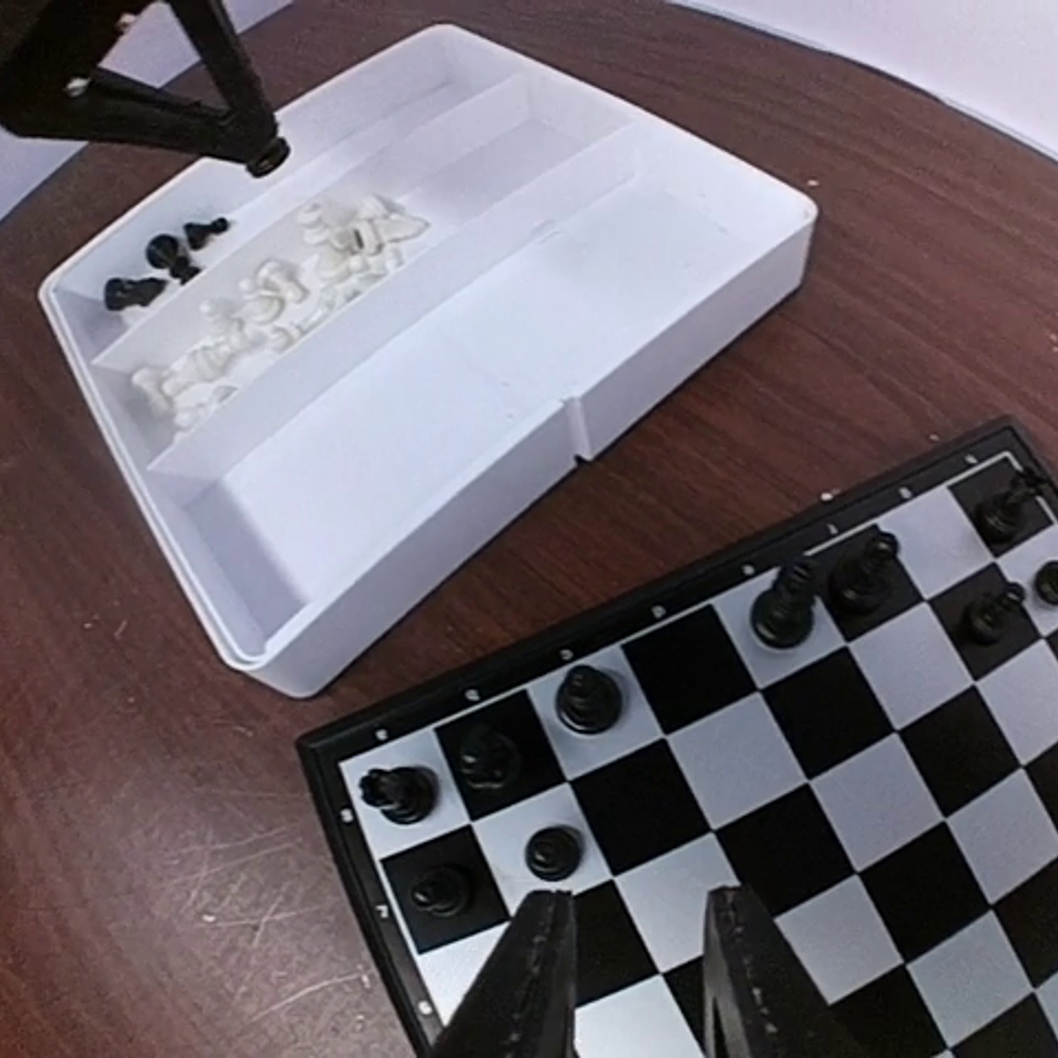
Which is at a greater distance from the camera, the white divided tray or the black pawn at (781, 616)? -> The white divided tray.
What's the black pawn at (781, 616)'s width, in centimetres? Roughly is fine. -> 2 centimetres.
